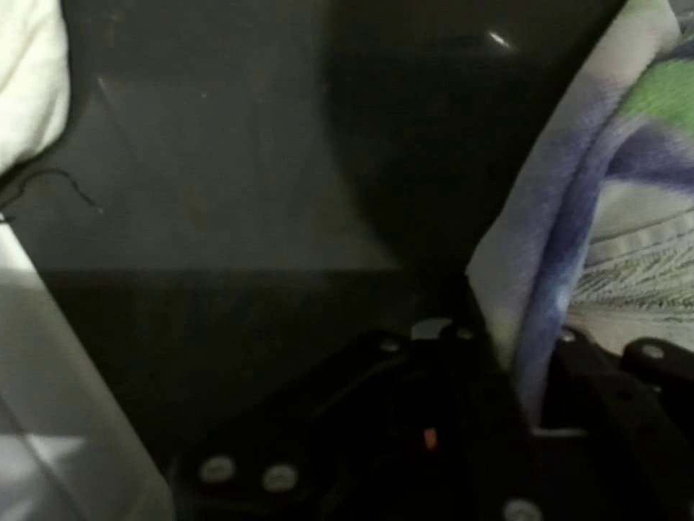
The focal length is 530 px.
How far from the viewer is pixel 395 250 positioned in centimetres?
17.1

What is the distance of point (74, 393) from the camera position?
0.584 feet

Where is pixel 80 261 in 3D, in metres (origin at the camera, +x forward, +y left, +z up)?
(0.178, 0.085, 0.000)

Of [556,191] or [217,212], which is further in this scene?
[217,212]

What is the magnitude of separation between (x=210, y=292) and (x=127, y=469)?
6.8 cm

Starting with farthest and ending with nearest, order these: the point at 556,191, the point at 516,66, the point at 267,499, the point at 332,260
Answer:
1. the point at 332,260
2. the point at 516,66
3. the point at 556,191
4. the point at 267,499

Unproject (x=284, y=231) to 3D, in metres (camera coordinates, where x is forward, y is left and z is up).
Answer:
(0.171, 0.020, 0.009)

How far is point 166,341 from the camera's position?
185 millimetres

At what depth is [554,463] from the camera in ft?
0.281

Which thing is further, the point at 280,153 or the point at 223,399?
the point at 223,399

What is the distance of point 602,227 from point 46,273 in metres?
0.171

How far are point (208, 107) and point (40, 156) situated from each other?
0.175ft

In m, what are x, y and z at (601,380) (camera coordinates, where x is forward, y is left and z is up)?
(0.098, -0.049, -0.023)

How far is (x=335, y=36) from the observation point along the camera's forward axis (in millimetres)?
153

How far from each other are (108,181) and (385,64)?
3.59 inches

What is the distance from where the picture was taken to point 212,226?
6.77 inches

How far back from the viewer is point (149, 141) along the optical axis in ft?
0.542

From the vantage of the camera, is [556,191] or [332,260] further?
[332,260]

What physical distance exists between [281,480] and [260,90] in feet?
0.369

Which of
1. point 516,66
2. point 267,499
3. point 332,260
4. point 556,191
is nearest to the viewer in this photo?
point 267,499

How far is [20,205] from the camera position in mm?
173

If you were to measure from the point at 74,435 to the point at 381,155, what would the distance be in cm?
12.9

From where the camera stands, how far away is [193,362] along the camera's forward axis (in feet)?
0.612
